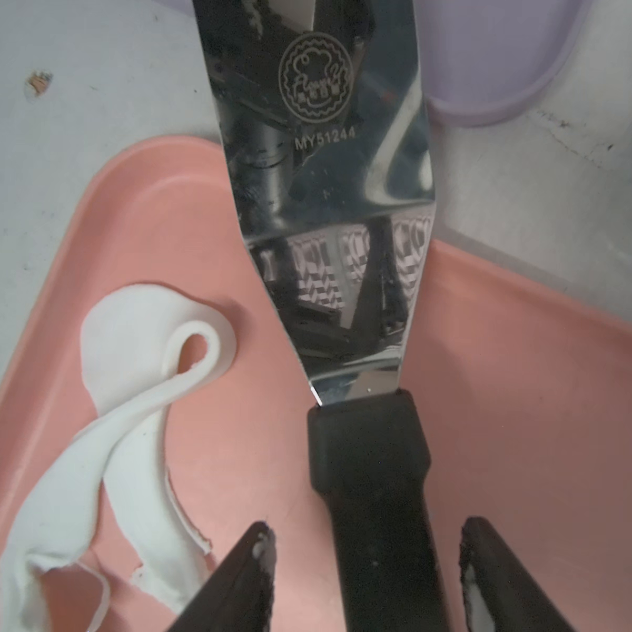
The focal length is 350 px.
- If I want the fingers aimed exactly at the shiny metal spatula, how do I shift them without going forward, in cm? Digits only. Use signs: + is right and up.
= (-1.2, +10.4)
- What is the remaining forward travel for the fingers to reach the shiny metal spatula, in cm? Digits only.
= 4.9
